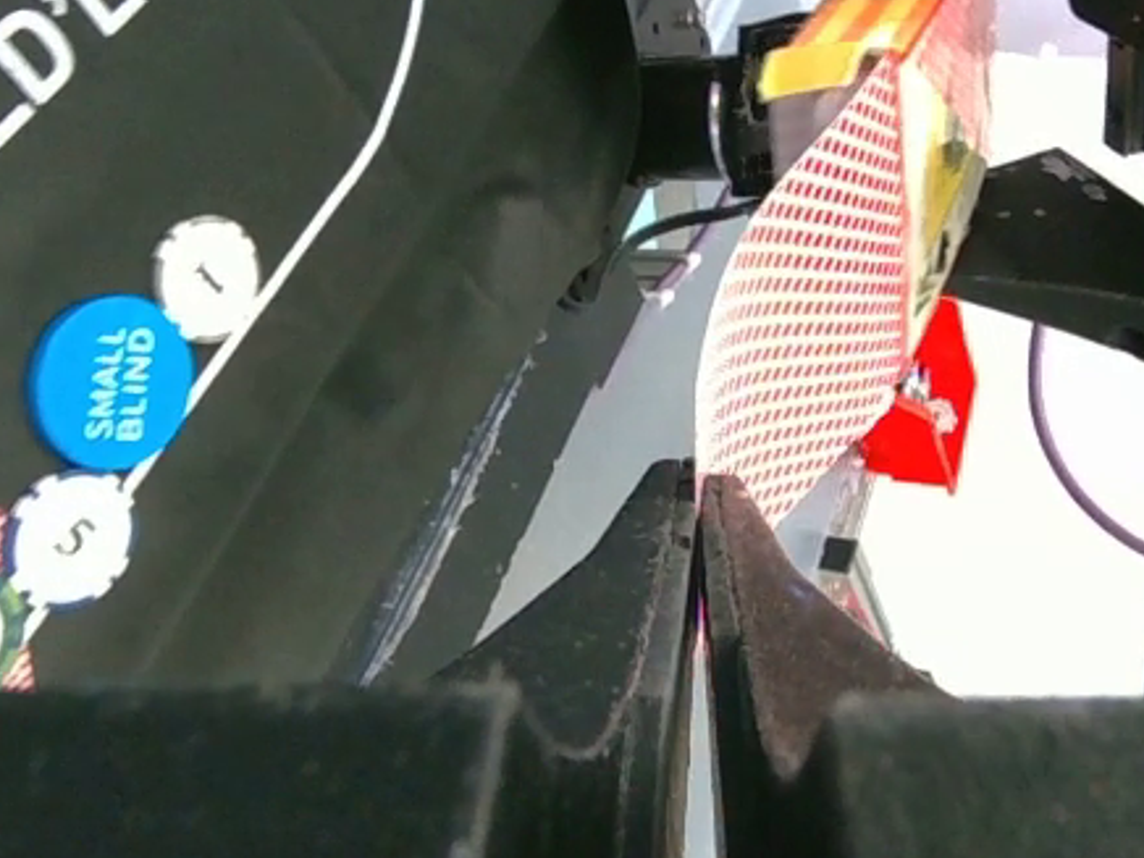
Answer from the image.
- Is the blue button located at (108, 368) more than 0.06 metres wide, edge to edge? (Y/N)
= N
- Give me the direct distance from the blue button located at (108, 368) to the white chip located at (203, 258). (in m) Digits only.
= 0.048
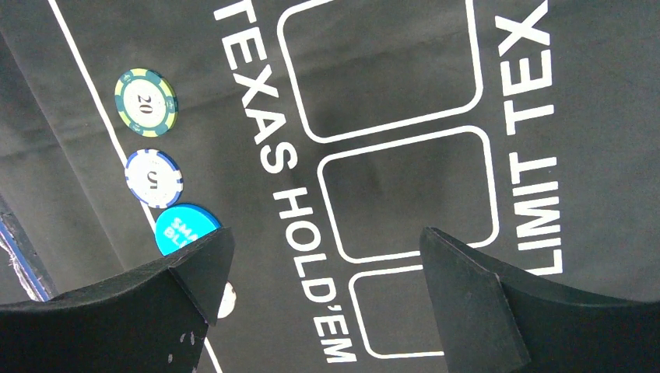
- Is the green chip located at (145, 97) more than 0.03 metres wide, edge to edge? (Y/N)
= Y
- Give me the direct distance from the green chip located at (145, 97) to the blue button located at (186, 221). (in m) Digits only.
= 0.080
